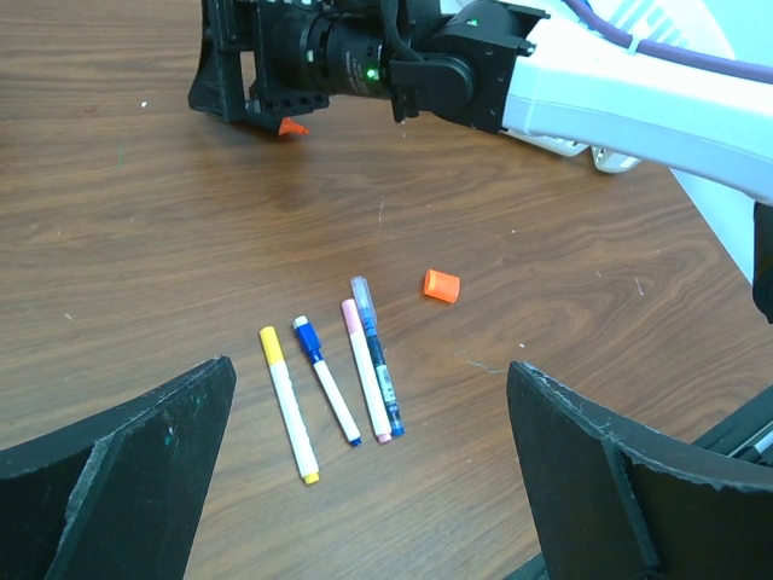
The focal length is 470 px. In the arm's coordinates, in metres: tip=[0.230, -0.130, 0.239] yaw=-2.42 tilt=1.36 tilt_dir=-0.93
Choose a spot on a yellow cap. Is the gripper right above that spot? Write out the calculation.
Yellow cap: pixel (269, 338)
Spot straight below the gripper: (273, 472)
Offset right in the image ≈ -0.015 m
Offset up in the image ≈ 0.098 m
Image right, in the arm's axes = (cos(yaw), sin(yaw)) = (cos(-2.42), sin(-2.42)) = (-0.751, -0.661)
Image up, in the arm's axes = (-sin(yaw), cos(yaw)) = (0.661, -0.751)
Move = offset right × image right + offset up × image up = -0.015 × (-0.751, -0.661) + 0.098 × (0.661, -0.751) = (0.076, -0.064) m
Goal = tip + move = (0.230, -0.130) + (0.076, -0.064) = (0.306, -0.194) m
Distance to move = √(0.076² + (-0.064)²) = 0.099 m
Lined up (within 0.02 m)? 0.099 ≥ 0.02, so no
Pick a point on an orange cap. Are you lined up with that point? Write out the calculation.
Orange cap: pixel (441, 286)
Spot straight below the gripper: (273, 472)
Offset right in the image ≈ 0.136 m
Offset up in the image ≈ 0.171 m
Image right, in the arm's axes = (cos(yaw), sin(yaw)) = (cos(-2.42), sin(-2.42)) = (-0.751, -0.661)
Image up, in the arm's axes = (-sin(yaw), cos(yaw)) = (0.661, -0.751)
Move = offset right × image right + offset up × image up = 0.136 × (-0.751, -0.661) + 0.171 × (0.661, -0.751) = (0.011, -0.218) m
Goal = tip + move = (0.230, -0.130) + (0.011, -0.218) = (0.241, -0.348) m
Distance to move = √(0.011² + (-0.218)²) = 0.218 m
Lined up (within 0.02 m)? 0.218 ≥ 0.02, so no
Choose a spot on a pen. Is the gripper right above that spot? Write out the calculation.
Pen: pixel (304, 331)
Spot straight below the gripper: (273, 472)
Offset right in the image ≈ 0.012 m
Offset up in the image ≈ 0.107 m
Image right, in the arm's axes = (cos(yaw), sin(yaw)) = (cos(-2.42), sin(-2.42)) = (-0.751, -0.661)
Image up, in the arm's axes = (-sin(yaw), cos(yaw)) = (0.661, -0.751)
Move = offset right × image right + offset up × image up = 0.012 × (-0.751, -0.661) + 0.107 × (0.661, -0.751) = (0.062, -0.088) m
Goal = tip + move = (0.230, -0.130) + (0.062, -0.088) = (0.292, -0.218) m
Distance to move = √(0.062² + (-0.088)²) = 0.108 m
Lined up (within 0.02 m)? 0.108 ≥ 0.02, so no
